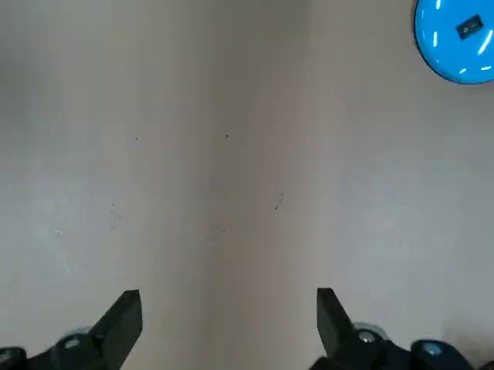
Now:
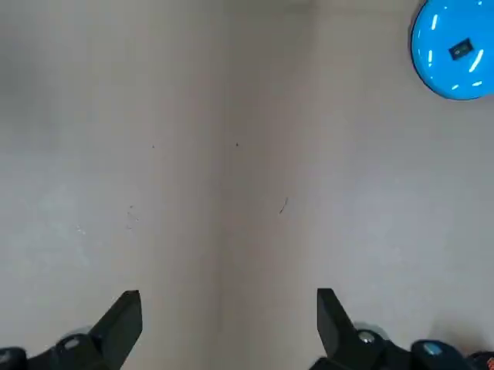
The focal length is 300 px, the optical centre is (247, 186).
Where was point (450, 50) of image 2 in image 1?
[457, 28]
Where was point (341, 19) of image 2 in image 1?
[337, 0]
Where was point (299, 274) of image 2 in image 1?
[297, 276]
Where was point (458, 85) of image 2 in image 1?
[465, 69]
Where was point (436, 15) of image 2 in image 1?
out of view
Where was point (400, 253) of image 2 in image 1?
[406, 252]
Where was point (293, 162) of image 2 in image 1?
[289, 155]
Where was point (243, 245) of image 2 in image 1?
[237, 246]
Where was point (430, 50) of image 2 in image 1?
[435, 31]
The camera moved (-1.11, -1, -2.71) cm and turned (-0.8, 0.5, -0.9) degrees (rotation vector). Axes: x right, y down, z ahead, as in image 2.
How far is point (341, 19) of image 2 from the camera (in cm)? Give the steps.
In image 1: (337, 0)
Lens distortion: small
Without the rotation = (337, 0) rotated by (0.8, -0.5, 0.9) degrees = (338, -4)
Disparity in y = -4 - 19 = -23 px
Pixels from centre = -4 - 186 = -190 px
Depth = (focal length * move down - pixels from centre * move ahead) / disparity = (300 * (-1) - (-190) * (-2.71)) / (-23) = (-300 - 514.9) / (-23) = -814.9 / (-23) = 35.4 cm
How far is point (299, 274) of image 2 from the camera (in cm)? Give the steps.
In image 1: (297, 276)
Lens distortion: small
Without the rotation = (297, 276) rotated by (0.8, -0.5, 0.9) degrees = (293, 272)
Disparity in x = 293 - 299 = -6 px, too small to triangulate
Depth by eye: about 39.3 cm
